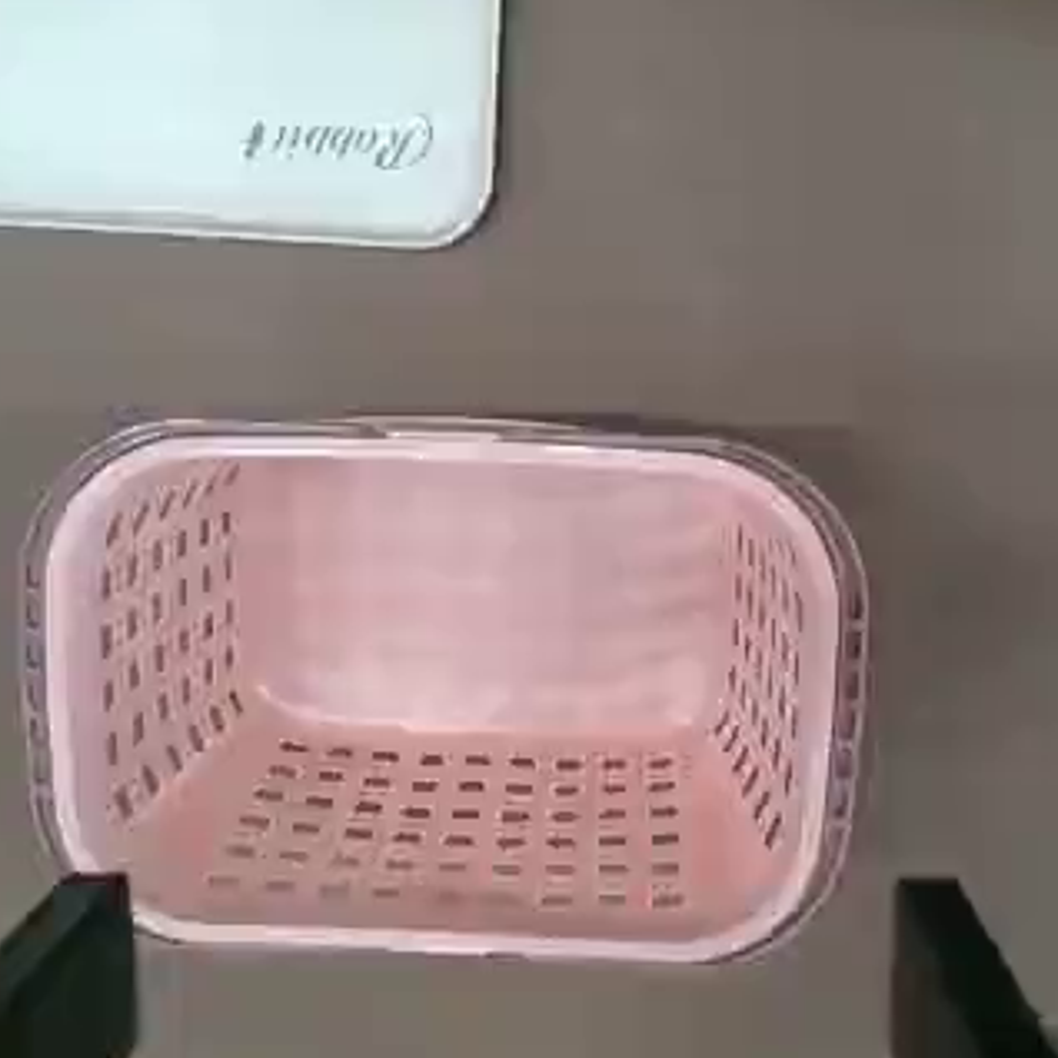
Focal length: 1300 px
Before the grasp: does the pink basket at column 420, row 690 fit within a 90 millimeters grip aperture?
nope
How much does the pink basket at column 420, row 690 measure along its longest side, in millimetres? Tell me briefly.
The physical length of the pink basket at column 420, row 690 comes to roughly 301 millimeters.
